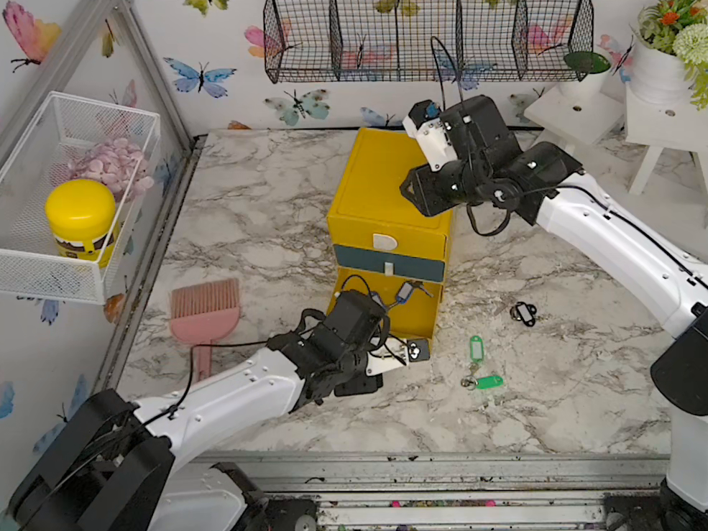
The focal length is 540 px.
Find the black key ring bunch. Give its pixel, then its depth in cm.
(524, 312), 96.3 cm
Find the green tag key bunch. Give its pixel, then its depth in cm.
(477, 345), 92.8 cm
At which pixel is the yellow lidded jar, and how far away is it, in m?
(80, 213), 0.646 m
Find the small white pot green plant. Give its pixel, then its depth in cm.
(586, 69), 105.7 cm
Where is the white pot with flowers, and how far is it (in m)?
(676, 57), 0.863 m
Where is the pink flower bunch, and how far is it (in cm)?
(116, 164), 70.1 cm
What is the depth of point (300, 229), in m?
1.08
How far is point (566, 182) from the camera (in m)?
0.57
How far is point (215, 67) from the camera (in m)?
1.13
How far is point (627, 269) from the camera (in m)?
0.52
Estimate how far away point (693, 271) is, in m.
0.50
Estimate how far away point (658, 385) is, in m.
0.55
